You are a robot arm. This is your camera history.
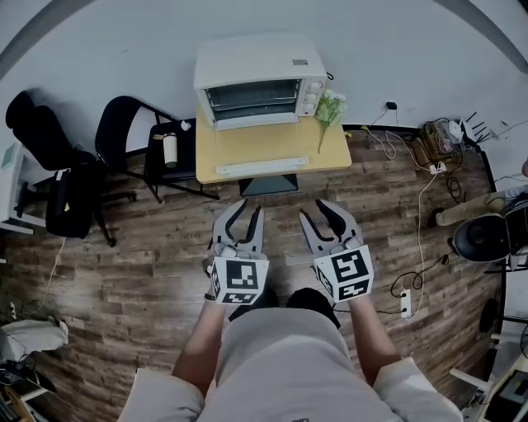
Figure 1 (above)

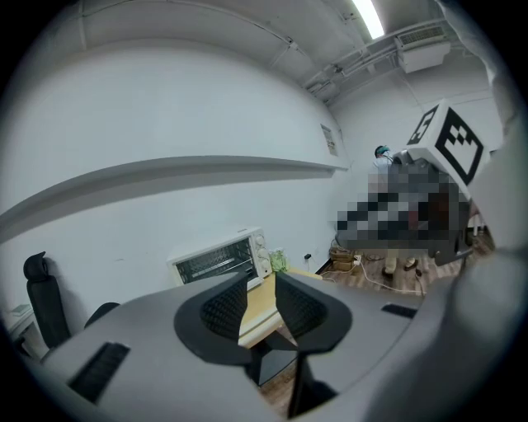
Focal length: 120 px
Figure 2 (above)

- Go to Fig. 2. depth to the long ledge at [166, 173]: 2.3 ft
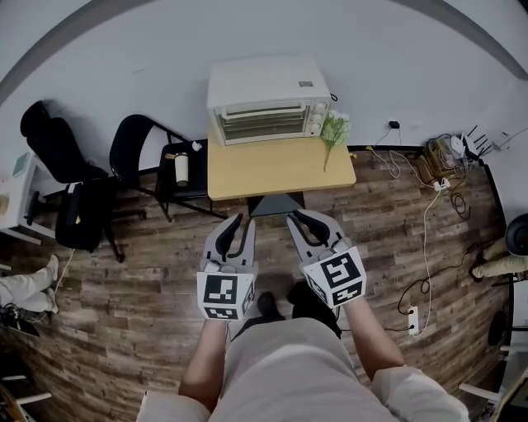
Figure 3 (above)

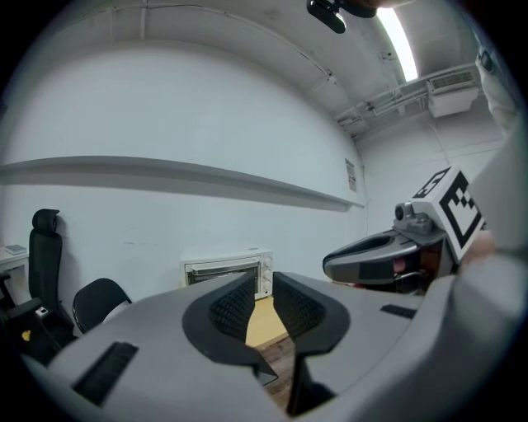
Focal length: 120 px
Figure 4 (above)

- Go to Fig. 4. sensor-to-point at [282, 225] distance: 3.9 ft
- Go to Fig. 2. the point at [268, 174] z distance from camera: 3.9 ft
